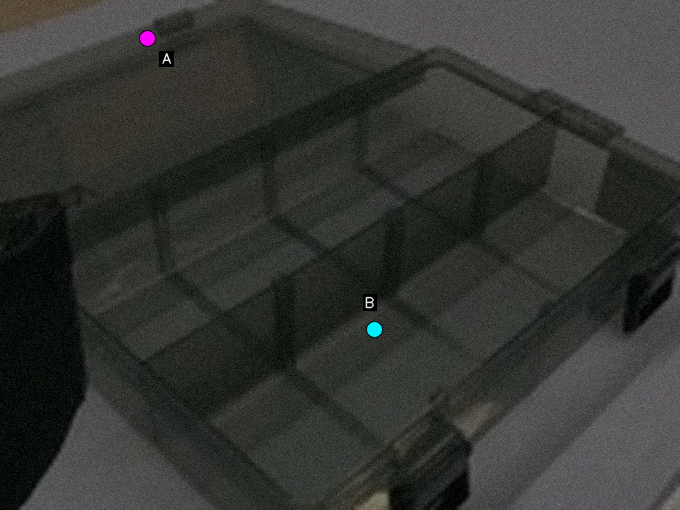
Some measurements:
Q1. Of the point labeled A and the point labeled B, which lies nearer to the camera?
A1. The point labeled B.

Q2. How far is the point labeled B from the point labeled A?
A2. 21.8 centimeters.

